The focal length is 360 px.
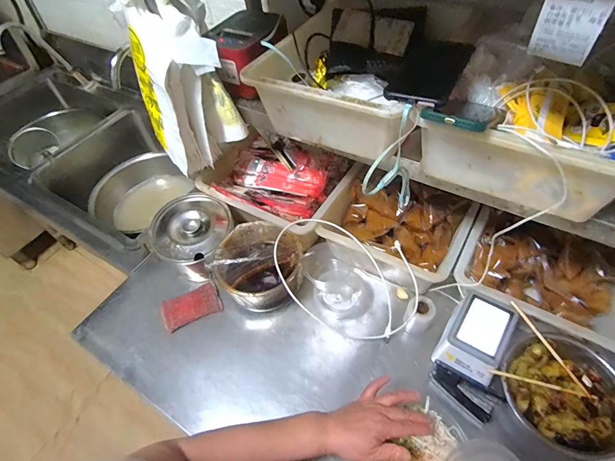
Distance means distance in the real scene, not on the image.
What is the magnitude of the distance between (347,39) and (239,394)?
2.256 ft

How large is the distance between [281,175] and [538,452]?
0.706m

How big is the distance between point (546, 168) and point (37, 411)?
1.996 metres

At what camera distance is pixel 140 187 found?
1.320 m

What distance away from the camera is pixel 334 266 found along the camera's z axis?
0.755 meters

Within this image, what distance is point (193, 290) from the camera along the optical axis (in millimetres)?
793

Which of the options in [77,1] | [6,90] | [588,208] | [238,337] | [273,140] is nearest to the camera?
[588,208]

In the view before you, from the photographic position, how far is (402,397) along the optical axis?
0.532m

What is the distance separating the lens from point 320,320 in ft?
2.432

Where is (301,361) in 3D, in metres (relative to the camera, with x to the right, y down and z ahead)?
(-0.012, 0.252, 0.691)

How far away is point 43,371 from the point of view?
1.612m

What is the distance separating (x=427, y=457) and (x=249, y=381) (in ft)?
1.094

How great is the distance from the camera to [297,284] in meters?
0.719

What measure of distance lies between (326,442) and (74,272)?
175.9 cm

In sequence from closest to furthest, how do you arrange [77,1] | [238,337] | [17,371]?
[238,337] < [77,1] < [17,371]

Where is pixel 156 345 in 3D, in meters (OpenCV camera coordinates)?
(-0.308, 0.235, 0.737)

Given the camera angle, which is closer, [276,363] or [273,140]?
[276,363]

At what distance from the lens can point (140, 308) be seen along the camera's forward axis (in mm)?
781

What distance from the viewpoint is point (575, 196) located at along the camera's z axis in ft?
1.413

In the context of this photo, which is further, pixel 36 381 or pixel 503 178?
pixel 36 381

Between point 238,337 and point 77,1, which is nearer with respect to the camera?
point 238,337

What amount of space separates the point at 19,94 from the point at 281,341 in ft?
5.171

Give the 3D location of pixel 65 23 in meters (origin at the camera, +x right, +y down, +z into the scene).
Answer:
(-0.956, -0.821, 1.438)
